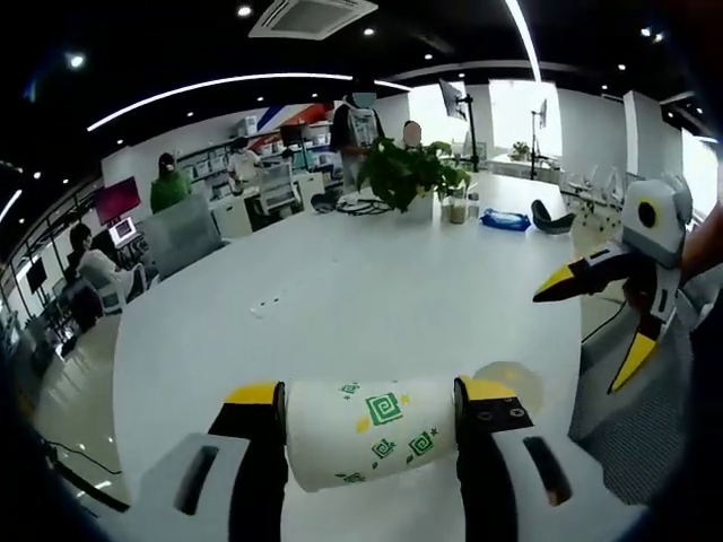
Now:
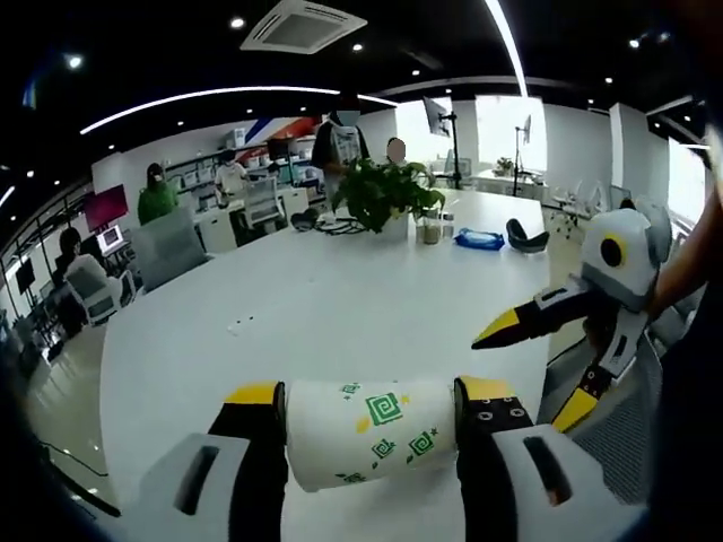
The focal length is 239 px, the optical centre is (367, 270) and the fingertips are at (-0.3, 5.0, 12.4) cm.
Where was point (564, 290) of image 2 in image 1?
[607, 251]
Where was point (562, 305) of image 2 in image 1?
[607, 263]
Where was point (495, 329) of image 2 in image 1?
[552, 282]
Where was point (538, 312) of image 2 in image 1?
[588, 268]
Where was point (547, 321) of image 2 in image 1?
[595, 278]
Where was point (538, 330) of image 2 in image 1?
[588, 287]
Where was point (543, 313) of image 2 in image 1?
[593, 269]
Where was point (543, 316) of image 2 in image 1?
[593, 273]
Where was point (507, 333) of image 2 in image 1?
[563, 287]
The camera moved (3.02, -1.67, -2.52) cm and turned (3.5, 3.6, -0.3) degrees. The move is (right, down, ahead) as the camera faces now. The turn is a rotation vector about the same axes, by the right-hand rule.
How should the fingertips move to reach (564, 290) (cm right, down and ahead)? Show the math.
Match in image 1: (607, 251)
Lens distortion: too large to triangulate
Depth ≈ 16.4 cm
Right of the camera ≈ 18.1 cm
Down from the camera ≈ 1.9 cm
From the fingertips = (right, down, depth) − fingertips = (18.1, 1.9, 16.4) − (-0.3, 5.0, 12.4) = (18.4, -3.1, 4.0) cm
Between the fingers? no
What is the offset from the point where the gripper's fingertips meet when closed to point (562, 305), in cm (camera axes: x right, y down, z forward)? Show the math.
Match in image 1: (607, 263)
Lens distortion: too large to triangulate
Depth ≈ 15.6 cm
Right of the camera ≈ 17.0 cm
Down from the camera ≈ 3.1 cm
From the fingertips = (right, down, depth) − fingertips = (17.0, 3.1, 15.6) − (-0.3, 5.0, 12.4) = (17.3, -1.9, 3.2) cm
Between the fingers? no
